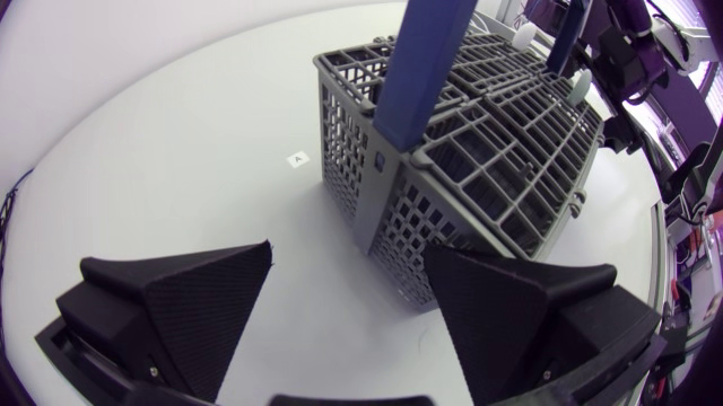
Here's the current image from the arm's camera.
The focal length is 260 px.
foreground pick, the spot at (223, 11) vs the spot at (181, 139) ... The spot at (181, 139)
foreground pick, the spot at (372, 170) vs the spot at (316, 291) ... The spot at (372, 170)
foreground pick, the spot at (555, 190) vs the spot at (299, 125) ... The spot at (555, 190)
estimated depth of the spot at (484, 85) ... 13 centimetres
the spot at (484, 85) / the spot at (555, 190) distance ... 7 centimetres
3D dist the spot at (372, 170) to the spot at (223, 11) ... 49 centimetres
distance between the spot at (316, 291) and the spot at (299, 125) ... 17 centimetres
